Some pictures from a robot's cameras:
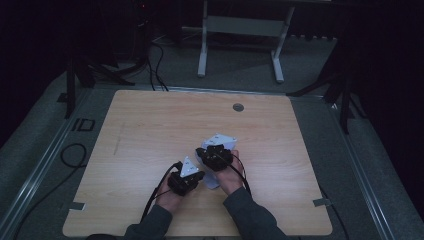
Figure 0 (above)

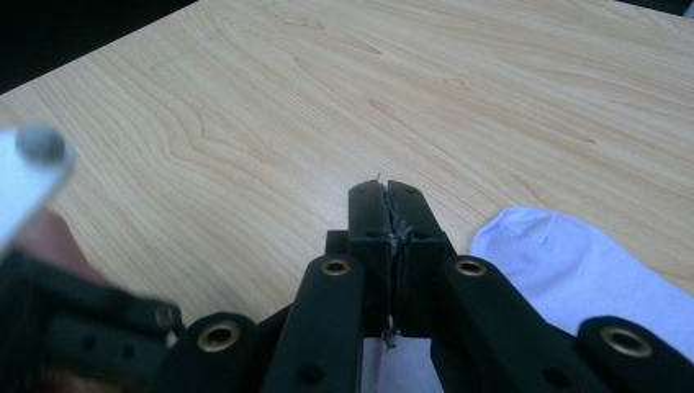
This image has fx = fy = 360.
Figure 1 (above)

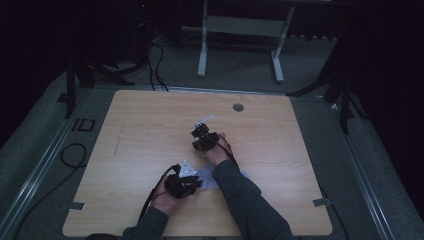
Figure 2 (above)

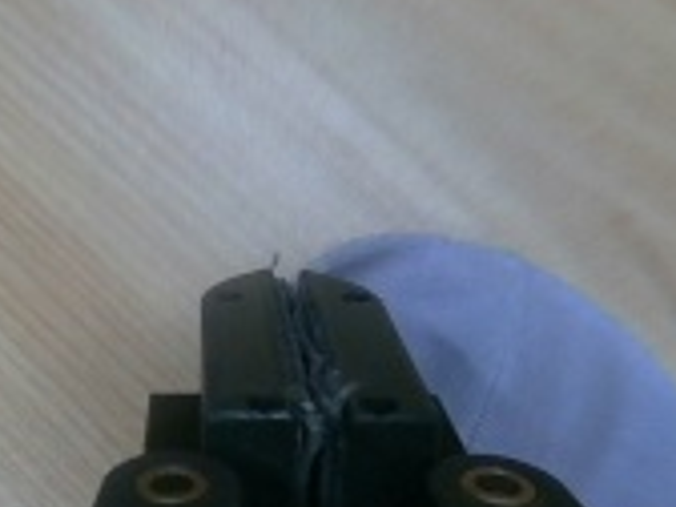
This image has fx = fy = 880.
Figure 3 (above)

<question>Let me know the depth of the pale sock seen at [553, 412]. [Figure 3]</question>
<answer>approx. 11.9 centimeters</answer>
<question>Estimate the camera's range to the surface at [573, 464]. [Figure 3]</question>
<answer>approx. 11.9 centimeters</answer>
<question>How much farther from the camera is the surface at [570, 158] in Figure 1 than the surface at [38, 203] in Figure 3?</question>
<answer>8.9 centimeters</answer>
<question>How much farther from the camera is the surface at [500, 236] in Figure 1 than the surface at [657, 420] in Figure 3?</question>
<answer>5.2 centimeters</answer>
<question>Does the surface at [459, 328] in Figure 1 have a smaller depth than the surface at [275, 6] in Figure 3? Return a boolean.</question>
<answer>true</answer>
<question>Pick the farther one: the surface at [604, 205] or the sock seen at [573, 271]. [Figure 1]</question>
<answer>the surface at [604, 205]</answer>
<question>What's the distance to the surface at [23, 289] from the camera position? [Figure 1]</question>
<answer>approx. 7.7 centimeters</answer>
